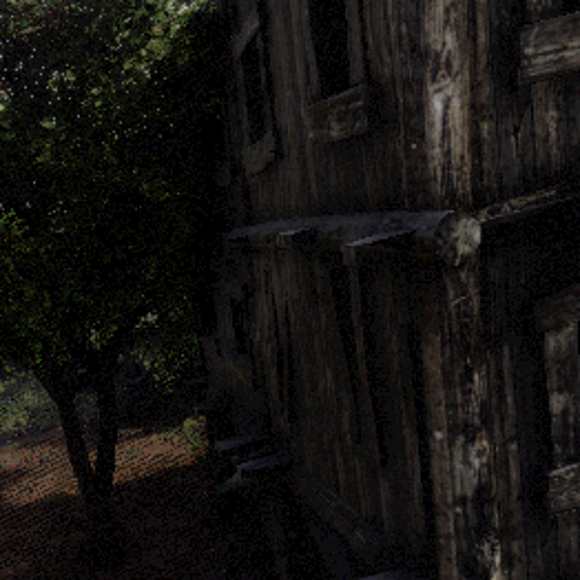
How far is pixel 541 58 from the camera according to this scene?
5.10 metres

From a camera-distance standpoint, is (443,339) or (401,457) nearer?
(443,339)

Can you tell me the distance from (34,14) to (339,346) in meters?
6.95

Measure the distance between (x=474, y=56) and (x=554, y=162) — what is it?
0.85 meters

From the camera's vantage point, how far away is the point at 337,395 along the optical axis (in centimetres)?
695

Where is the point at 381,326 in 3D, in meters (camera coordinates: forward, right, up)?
(5.80, 0.67, -0.33)

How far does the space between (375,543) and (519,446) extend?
5.95 ft

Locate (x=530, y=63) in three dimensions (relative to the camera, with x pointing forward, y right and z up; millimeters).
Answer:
(5081, 1361, 1273)

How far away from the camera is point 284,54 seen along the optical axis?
7.24 metres

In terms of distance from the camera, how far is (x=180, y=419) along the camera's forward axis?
20711 millimetres

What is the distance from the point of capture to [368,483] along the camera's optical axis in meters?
6.54

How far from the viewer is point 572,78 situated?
528 cm

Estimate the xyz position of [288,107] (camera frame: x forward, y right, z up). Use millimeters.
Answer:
(7318, -89, 1623)

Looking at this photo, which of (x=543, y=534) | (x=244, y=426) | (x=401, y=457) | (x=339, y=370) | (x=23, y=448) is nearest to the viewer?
(x=543, y=534)

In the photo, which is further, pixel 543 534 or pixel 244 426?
pixel 244 426

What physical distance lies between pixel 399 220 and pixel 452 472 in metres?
1.75

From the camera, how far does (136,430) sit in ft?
67.6

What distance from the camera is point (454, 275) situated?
500cm

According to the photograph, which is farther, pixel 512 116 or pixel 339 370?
pixel 339 370

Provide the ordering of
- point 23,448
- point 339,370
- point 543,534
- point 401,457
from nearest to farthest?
point 543,534 → point 401,457 → point 339,370 → point 23,448

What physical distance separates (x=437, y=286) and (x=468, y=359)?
1.73 ft

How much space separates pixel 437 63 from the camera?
16.1ft

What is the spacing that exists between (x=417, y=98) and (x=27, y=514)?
14349 mm
